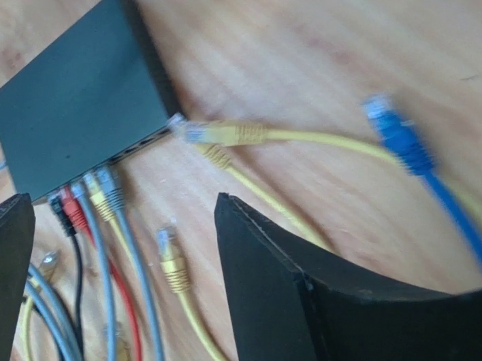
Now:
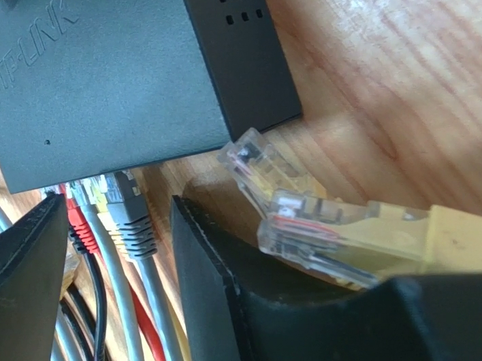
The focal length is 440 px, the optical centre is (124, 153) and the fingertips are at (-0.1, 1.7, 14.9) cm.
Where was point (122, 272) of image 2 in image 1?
[102, 232]
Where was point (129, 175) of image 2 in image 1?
[112, 167]
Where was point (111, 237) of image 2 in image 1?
[98, 209]
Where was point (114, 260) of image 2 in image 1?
[97, 226]
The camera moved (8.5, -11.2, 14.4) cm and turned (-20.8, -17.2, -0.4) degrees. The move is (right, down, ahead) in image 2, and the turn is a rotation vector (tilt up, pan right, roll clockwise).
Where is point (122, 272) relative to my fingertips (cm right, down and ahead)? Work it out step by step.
Match in image 1: (102, 232)
Lens distortion: small
With the camera's turn undone = (102, 232) rotated by (20.8, 17.2, 0.4) degrees = (238, 69)
Shift in y = 69 - 272 = -203 px
Pixels from centre = 69 - 153 = -84 px
Depth = (focal length × move down - pixels from centre × move ahead) / shift = (440 × (-11.2) - (-84) × 14.4) / (-203) = (-4928 - (-1209.6)) / (-203) = -3718.4 / (-203) = 18.3 cm
Right of the camera = (x - centre x) × depth / focal length = (122 - 124) × 18.3 / 440 = -0.1 cm
Down from the camera = (y - centre y) × depth / focal length = (272 - 153) × 18.3 / 440 = 4.9 cm
From the fingertips = (right, down, depth) - fingertips = (-0.1, 4.9, 18.3) - (-0.1, 1.7, 14.9) = (0.0, 3.2, 3.4) cm
Between the fingers? no
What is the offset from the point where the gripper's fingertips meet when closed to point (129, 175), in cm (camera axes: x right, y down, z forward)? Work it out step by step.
Match in image 1: (112, 167)
Lens distortion: small
With the camera's turn undone = (112, 167) rotated by (20.8, 17.2, 0.4) degrees = (253, -2)
Shift in y = -2 - 175 = -177 px
Pixels from centre = -2 - 153 = -155 px
Depth = (focal length × move down - pixels from centre × move ahead) / shift = (440 × (-11.2) - (-155) × 14.4) / (-177) = (-4928 - (-2232)) / (-177) = -2696 / (-177) = 15.2 cm
Right of the camera = (x - centre x) × depth / focal length = (129 - 124) × 15.2 / 440 = 0.2 cm
Down from the camera = (y - centre y) × depth / focal length = (175 - 153) × 15.2 / 440 = 0.8 cm
From the fingertips = (right, down, depth) - fingertips = (0.2, 0.8, 15.2) - (-0.1, 1.7, 14.9) = (0.3, -0.9, 0.3) cm
Between the fingers? maybe
